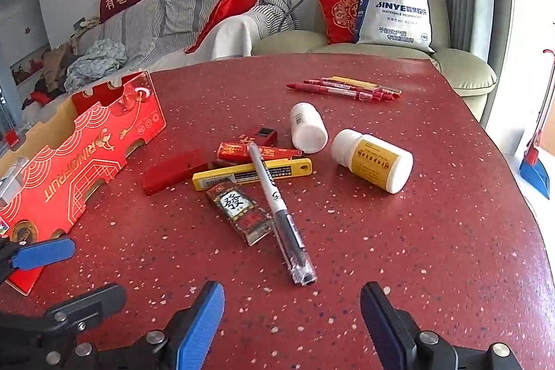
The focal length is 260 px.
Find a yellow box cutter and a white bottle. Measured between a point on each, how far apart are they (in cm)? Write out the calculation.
Yellow box cutter: at (252, 174), depth ≈ 21.6 cm
White bottle: at (308, 127), depth ≈ 21.9 cm
Offset in the image plane ≈ 6.4 cm
Depth offset = 21.9 - 21.6 = 0.3 cm
Distance = √(offset in the image plane² + depth offset²) = √(6.4² + 0.3²) = 6.4 cm
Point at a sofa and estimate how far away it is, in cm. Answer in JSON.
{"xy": [186, 24], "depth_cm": 131.9}
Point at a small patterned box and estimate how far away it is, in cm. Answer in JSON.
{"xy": [242, 209], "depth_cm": 18.8}
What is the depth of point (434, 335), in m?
0.072
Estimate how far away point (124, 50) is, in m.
1.426
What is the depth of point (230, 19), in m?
0.861
